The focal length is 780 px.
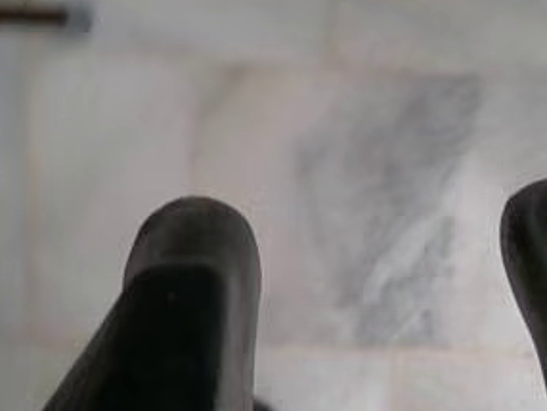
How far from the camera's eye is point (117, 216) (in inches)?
26.43

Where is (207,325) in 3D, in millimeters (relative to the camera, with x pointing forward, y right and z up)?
(67, -6, -10)

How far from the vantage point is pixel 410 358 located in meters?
0.64

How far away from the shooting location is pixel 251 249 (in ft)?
0.30

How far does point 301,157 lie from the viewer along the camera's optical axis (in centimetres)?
67.9

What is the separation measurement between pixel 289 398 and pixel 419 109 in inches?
10.91

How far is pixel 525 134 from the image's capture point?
68.6 centimetres

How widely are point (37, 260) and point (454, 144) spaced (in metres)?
0.38

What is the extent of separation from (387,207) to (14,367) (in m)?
0.34

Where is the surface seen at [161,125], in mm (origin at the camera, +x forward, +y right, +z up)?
(694, -98, 71)

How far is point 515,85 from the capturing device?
2.304ft

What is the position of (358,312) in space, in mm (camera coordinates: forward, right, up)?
(652, 73, -91)

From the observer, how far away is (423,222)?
2.180 ft

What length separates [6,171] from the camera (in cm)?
69.1

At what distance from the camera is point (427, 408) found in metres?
0.64
